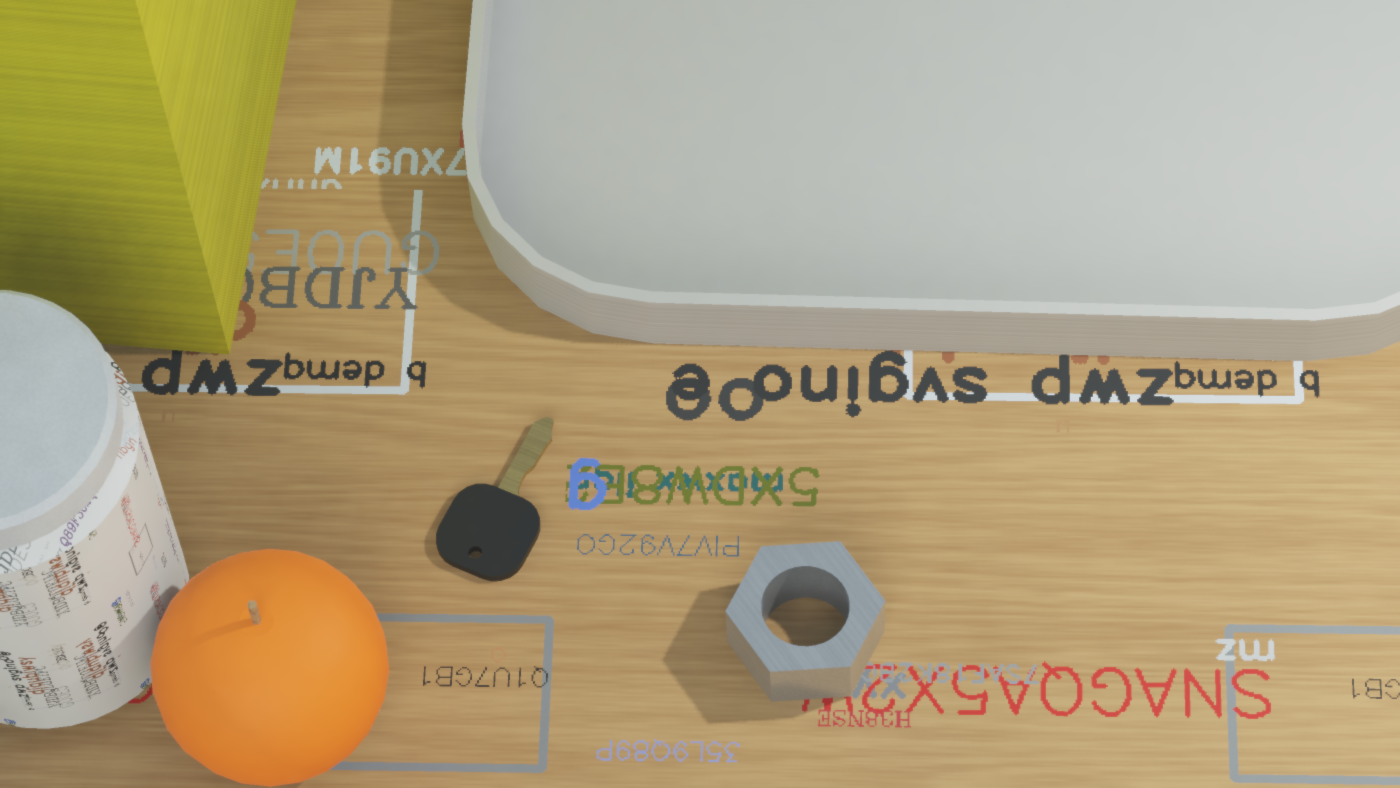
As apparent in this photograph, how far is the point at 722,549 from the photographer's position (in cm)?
118.1

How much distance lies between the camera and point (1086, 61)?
1252 mm

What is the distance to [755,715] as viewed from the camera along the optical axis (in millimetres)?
1156

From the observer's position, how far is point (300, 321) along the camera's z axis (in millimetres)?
1220

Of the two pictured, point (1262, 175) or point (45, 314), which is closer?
point (45, 314)

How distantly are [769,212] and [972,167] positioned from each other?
6.2cm

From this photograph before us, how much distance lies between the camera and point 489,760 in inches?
45.35

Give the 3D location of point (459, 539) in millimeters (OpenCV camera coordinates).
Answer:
(-68, 41, 1181)

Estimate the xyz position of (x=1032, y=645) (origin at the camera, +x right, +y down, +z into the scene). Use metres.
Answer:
(0.093, 0.071, 1.164)

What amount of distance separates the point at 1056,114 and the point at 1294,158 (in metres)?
0.072

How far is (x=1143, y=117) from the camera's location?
4.073 feet

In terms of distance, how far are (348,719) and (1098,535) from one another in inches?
8.76

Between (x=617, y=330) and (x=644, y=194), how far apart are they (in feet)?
0.156

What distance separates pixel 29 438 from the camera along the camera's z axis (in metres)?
1.064

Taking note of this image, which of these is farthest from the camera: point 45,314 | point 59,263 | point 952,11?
point 952,11

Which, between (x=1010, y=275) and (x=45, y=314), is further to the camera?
(x=1010, y=275)

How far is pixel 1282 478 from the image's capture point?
3.893 feet
